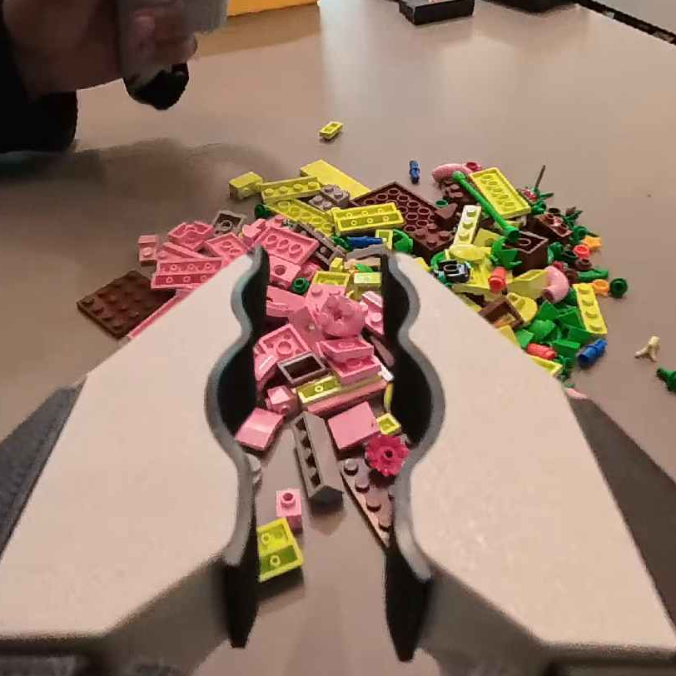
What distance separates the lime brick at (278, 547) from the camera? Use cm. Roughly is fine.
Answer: Somewhere near 21 cm.
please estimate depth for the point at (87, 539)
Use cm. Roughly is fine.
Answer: 7 cm, roughly.
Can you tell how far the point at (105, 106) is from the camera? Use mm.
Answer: I'd estimate 474 mm.
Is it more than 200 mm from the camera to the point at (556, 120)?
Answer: yes
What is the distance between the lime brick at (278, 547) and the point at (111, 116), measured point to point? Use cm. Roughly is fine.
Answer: I'd say 36 cm.
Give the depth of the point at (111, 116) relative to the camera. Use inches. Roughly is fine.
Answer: Depth: 18 in.
